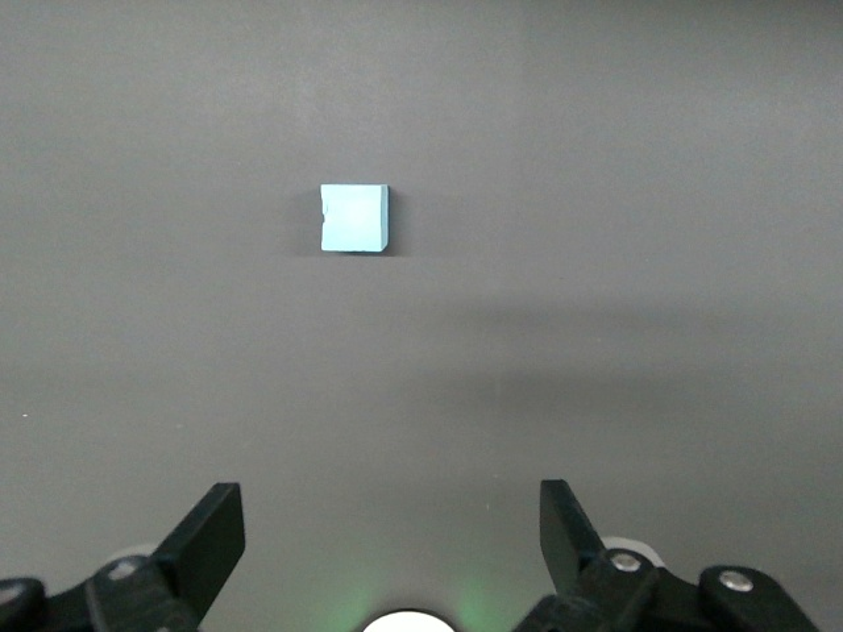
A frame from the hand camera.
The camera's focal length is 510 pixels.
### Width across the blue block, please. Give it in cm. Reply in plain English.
It's about 6.1 cm across.

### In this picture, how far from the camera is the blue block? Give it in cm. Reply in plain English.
Estimated at 48.9 cm.

